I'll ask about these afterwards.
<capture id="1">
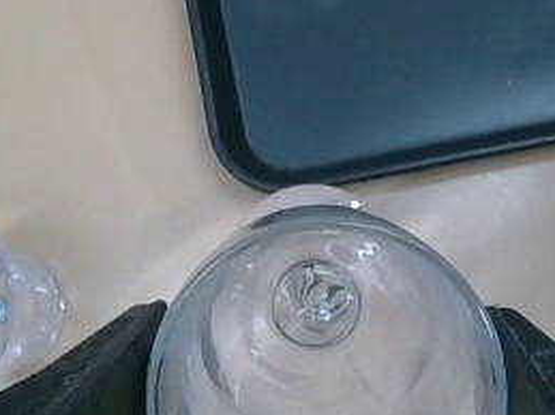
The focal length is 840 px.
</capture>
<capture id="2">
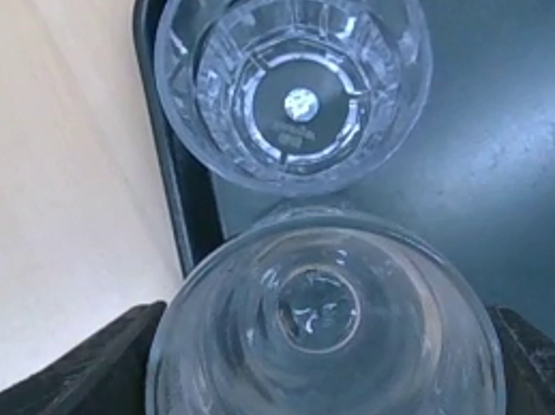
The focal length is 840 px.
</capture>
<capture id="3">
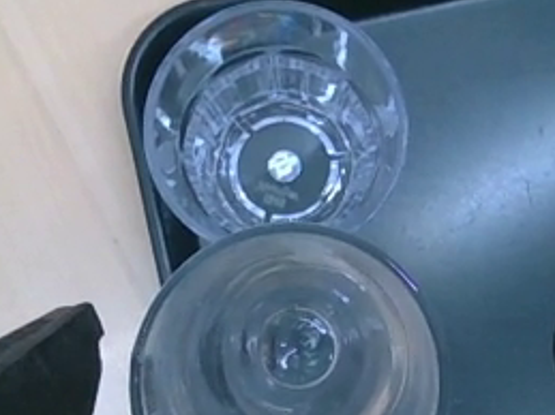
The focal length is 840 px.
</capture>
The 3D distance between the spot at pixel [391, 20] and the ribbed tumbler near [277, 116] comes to 65 millimetres.
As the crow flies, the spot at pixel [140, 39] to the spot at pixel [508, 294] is 184 millimetres.
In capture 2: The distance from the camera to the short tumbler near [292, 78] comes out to 342 millimetres.
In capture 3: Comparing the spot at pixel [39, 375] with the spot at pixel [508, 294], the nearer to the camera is the spot at pixel [39, 375].
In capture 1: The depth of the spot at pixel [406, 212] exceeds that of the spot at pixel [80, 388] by 325 millimetres.
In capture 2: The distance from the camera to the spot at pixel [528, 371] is 107 millimetres.
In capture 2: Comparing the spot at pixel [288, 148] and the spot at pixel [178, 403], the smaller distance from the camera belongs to the spot at pixel [178, 403].
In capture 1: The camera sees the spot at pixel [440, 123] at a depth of 434 millimetres.
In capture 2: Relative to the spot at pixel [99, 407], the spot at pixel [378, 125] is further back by 211 millimetres.
